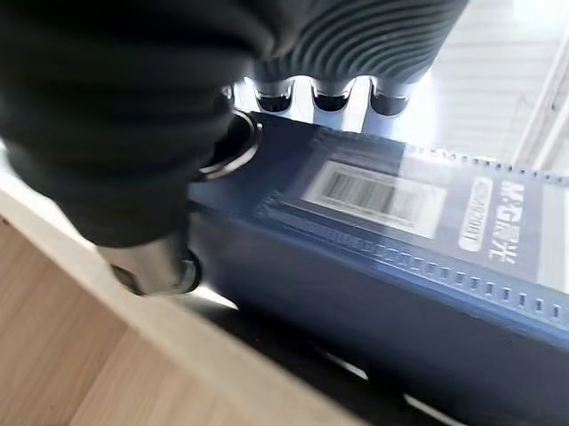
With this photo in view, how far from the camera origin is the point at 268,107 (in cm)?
15.3

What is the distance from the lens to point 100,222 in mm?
85

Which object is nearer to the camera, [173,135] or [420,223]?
[173,135]

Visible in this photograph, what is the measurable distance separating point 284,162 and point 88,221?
7.7cm

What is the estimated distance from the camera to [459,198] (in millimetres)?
101

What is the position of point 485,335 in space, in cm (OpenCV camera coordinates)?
(6.5, 3.3, 8.4)

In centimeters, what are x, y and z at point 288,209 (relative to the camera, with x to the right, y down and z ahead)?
(0.7, -0.7, 11.1)

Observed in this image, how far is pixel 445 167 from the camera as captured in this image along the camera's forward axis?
0.362 feet

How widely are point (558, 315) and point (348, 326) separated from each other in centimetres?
7.2

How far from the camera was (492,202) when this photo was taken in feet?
0.32

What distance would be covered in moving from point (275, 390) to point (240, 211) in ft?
0.23

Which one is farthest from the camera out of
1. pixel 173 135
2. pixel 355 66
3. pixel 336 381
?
pixel 336 381

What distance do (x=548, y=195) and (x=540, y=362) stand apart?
0.169ft

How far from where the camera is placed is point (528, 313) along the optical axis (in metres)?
0.07

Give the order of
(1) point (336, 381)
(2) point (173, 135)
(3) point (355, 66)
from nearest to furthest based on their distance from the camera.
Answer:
(2) point (173, 135) < (3) point (355, 66) < (1) point (336, 381)

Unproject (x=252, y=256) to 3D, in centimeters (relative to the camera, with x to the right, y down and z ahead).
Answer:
(-0.8, 1.3, 12.1)

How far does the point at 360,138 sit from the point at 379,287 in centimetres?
6.5

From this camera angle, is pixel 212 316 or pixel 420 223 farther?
pixel 212 316

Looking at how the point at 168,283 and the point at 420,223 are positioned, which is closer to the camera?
the point at 420,223

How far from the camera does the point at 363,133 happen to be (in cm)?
12.4

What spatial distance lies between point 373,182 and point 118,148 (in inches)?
3.54

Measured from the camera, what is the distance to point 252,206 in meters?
0.11

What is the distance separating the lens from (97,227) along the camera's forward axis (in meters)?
0.09
